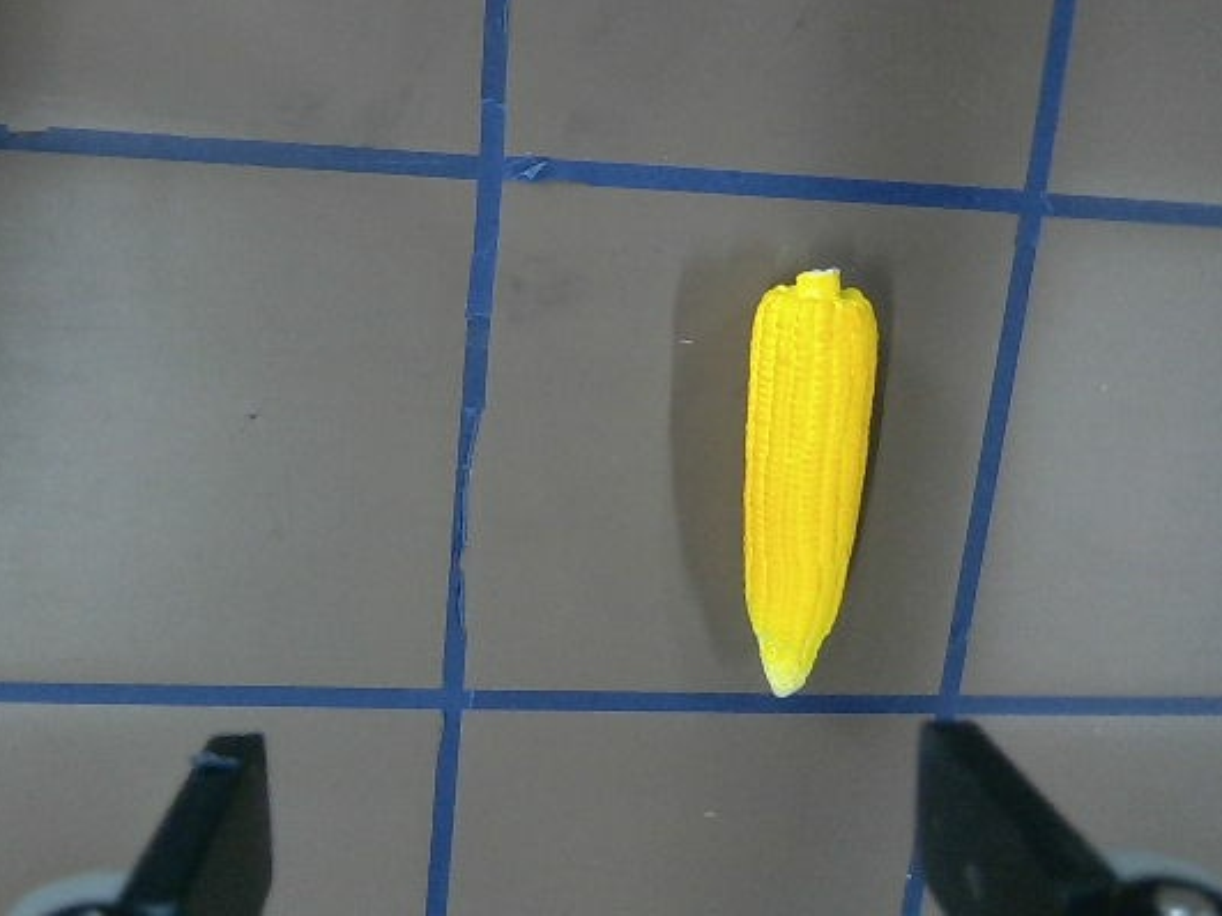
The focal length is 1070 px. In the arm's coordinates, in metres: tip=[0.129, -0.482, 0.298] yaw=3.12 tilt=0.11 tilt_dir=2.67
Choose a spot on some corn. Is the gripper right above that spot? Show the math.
Corn: at (811, 373)
Spot straight below the gripper: (469, 397)
Error right in the image ≈ 0.134 m
Error up in the image ≈ 0.011 m
Image right, in the arm's axes = (cos(yaw), sin(yaw)) = (cos(3.12), sin(3.12)) = (-1.000, 0.022)
Image up, in the arm's axes = (-sin(yaw), cos(yaw)) = (-0.022, -1.000)
Move = error right × image right + error up × image up = 0.134 × (-1.000, 0.022) + 0.011 × (-0.022, -1.000) = (-0.134, -0.008) m
Goal = tip + move = (0.129, -0.482) + (-0.134, -0.008) = (-0.005, -0.490) m
Distance to move = √((-0.134)² + (-0.008)²) = 0.134 m
Lined up (within 0.02 m)? 0.134 ≥ 0.02, so no
